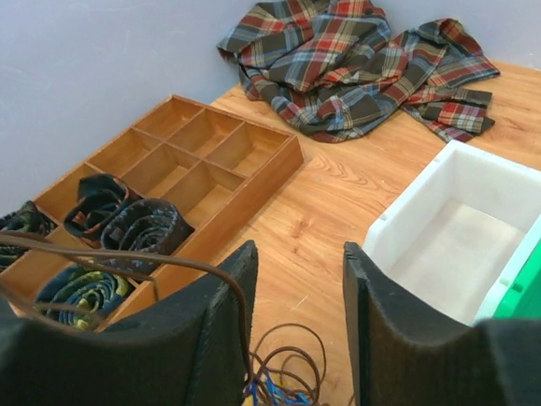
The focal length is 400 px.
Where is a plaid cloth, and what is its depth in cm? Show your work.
Location: (334, 74)
Edge pixels: (237, 65), (492, 65)
Span in the image = 492 − 237 = 255 px
Actual span ≈ 41.6 cm
Depth = focal length × actual span ÷ span in the image = 400 × 41.6 ÷ 255 = 65.3 cm
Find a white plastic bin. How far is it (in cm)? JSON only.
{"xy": [451, 239], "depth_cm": 42.3}
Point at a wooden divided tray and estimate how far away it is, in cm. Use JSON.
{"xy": [204, 160], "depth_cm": 51.3}
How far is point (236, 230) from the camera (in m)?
0.481
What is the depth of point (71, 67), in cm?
55.4
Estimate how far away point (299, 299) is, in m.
0.412
